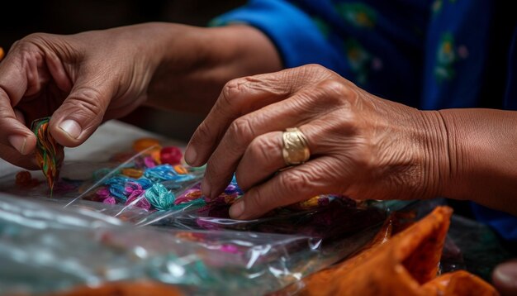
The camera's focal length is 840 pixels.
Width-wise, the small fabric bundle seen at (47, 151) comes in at 1.8 cm.
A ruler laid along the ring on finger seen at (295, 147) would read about 2.1 cm.
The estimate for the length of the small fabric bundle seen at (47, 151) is 4.8 cm.
